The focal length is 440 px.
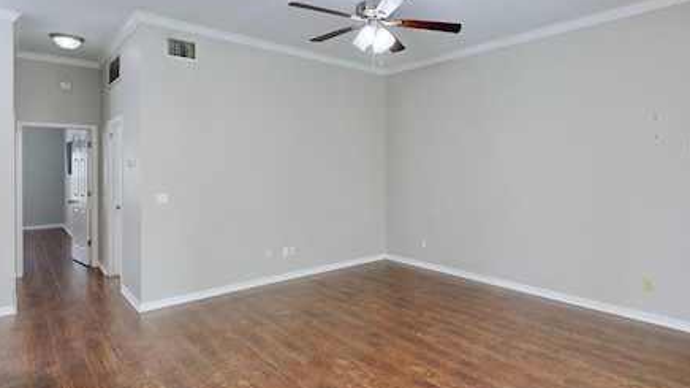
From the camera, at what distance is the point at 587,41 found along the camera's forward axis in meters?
4.03

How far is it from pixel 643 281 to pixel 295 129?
4165mm

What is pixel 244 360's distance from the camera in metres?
3.44

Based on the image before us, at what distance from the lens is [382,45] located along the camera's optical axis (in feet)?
10.7

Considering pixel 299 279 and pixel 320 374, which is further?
pixel 299 279

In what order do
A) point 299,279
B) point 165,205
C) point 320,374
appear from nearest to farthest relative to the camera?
1. point 320,374
2. point 165,205
3. point 299,279

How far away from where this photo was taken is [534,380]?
2.90 meters

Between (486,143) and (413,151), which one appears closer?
(486,143)

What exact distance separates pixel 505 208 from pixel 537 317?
1.36m

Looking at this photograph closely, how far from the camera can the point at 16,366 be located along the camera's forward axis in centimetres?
352

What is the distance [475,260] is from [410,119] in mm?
2161

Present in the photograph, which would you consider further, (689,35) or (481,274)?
(481,274)

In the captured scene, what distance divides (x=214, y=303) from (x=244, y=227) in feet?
2.97

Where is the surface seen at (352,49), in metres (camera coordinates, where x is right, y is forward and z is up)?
(0.11, 5.49, 1.85)

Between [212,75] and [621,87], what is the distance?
4223 millimetres

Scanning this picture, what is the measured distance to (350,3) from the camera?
12.6 ft

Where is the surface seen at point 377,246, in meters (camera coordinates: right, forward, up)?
(0.51, 6.58, -0.77)

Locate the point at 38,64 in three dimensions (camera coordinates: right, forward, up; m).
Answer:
(-3.96, 6.04, 1.72)

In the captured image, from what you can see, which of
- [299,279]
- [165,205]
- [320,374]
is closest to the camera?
[320,374]

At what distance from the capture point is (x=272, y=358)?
344 cm

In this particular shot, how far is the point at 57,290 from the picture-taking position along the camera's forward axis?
18.0 feet

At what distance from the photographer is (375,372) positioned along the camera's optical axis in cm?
312

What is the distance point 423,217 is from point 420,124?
1.31 metres
